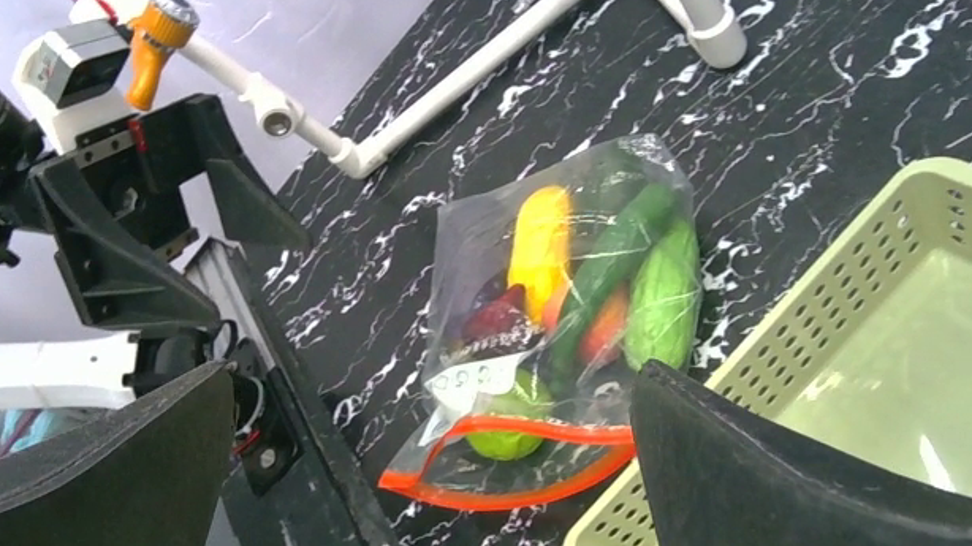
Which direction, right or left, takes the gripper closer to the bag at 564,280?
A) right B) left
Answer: A) right
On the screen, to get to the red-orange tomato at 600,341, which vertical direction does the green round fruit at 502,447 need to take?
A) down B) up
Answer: B) up
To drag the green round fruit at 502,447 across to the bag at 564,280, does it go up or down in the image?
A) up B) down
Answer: A) up
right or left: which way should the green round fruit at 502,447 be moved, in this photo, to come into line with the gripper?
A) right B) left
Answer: B) left
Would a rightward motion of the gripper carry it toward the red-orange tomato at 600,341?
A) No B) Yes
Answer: B) Yes
